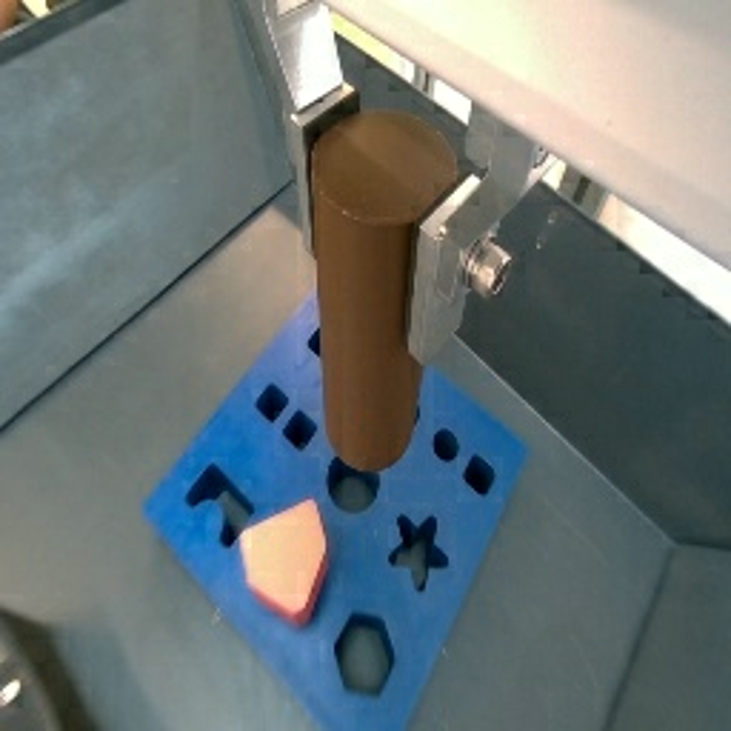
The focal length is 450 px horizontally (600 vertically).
Q1. Does the camera see the point at x=435, y=623 at a greater distance than the point at x=178, y=278?
A1. Nope

Q2. Does the camera see the point at x=458, y=495 at a greater distance than the point at x=372, y=458?
A2. Yep

Q3. Does the camera see the point at x=635, y=266 at a greater distance than the point at x=107, y=204?
A3. Nope

